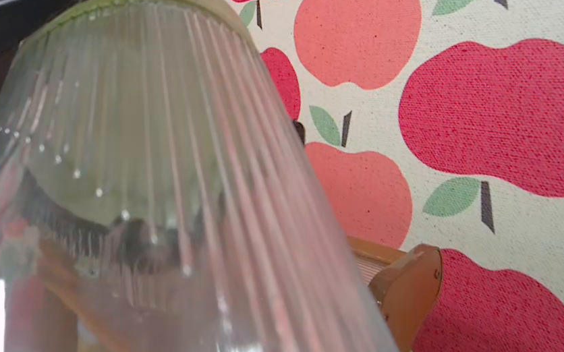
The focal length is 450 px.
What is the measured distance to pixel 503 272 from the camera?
1.780 feet

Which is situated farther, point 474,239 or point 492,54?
point 474,239

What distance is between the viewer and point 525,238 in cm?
52.5

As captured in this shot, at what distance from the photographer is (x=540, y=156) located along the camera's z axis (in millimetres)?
505

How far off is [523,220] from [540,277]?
48 mm

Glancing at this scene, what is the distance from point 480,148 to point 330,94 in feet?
0.63

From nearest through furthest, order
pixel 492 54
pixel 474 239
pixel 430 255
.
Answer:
pixel 430 255 → pixel 492 54 → pixel 474 239

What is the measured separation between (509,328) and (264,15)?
474 millimetres

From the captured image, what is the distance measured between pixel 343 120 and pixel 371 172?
0.07 m

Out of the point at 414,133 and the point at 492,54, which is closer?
the point at 492,54

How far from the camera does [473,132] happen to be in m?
0.54

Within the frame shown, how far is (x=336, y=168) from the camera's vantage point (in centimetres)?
67.2

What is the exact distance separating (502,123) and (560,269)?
127 millimetres

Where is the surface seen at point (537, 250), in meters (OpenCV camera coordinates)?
(0.219, 0.056, 0.520)

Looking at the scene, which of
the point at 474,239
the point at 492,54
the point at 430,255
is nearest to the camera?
the point at 430,255

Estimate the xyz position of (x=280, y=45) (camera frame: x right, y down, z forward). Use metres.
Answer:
(-0.003, -0.191, 0.717)

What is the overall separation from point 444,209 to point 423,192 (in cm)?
2.7

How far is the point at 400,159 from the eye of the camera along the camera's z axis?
1.984 ft

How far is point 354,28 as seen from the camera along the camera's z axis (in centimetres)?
62.4

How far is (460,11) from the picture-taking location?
53.3cm

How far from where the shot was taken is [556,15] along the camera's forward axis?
478mm

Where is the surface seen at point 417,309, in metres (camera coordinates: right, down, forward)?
(0.084, 0.081, 0.371)
